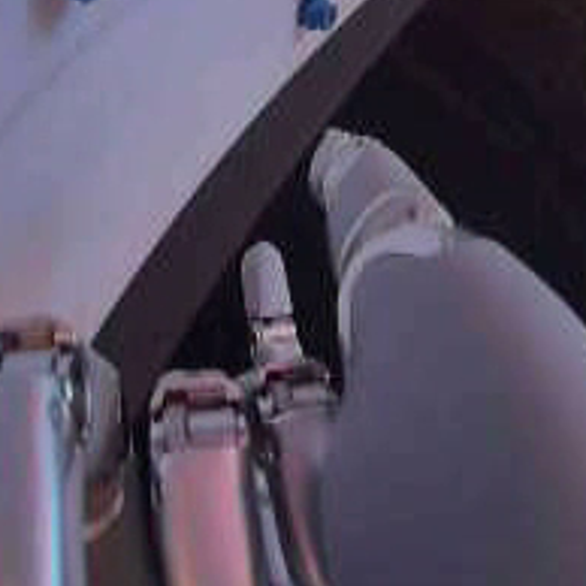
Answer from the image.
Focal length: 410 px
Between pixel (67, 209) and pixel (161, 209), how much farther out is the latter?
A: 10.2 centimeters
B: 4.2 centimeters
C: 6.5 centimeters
C
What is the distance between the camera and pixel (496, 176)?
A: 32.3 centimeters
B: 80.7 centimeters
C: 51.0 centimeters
B
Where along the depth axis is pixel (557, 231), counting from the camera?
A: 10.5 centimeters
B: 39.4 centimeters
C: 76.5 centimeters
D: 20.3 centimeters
C
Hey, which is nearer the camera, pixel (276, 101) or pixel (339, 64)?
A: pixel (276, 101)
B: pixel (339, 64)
A
